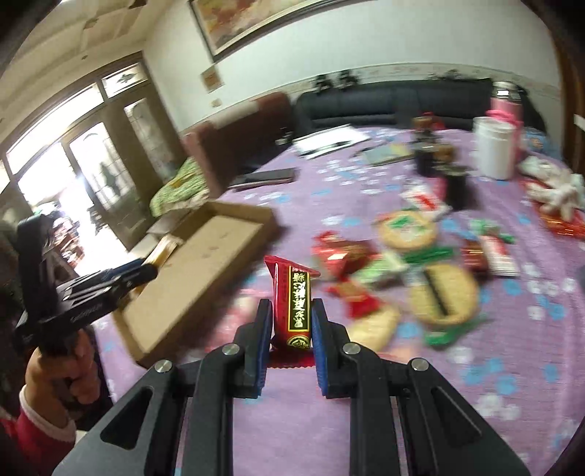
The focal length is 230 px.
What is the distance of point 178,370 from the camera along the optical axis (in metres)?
0.065

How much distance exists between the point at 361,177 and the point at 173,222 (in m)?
1.302

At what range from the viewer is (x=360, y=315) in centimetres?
19.9

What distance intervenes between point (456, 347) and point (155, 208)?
2.768 m

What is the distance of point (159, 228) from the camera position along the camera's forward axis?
1.371 metres

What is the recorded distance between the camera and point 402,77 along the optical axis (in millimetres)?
1084

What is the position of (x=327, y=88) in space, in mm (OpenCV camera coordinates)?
(276, -1179, 1367)

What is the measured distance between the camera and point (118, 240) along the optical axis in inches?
95.20

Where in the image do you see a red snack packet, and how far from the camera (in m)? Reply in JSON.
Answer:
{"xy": [293, 304], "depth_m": 0.110}

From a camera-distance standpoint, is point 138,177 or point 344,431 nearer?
point 344,431

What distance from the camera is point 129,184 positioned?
7.955 ft

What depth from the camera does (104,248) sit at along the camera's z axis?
284.2cm

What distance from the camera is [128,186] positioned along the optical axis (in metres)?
2.417

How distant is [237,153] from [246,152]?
0.081 m

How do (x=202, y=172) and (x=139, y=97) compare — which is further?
(x=139, y=97)

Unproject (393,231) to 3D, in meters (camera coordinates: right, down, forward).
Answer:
(0.127, -0.018, 0.257)

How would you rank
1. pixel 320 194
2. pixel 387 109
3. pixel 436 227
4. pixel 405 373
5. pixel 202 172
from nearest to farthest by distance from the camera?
pixel 405 373 < pixel 436 227 < pixel 320 194 < pixel 387 109 < pixel 202 172

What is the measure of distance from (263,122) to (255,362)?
1762 millimetres
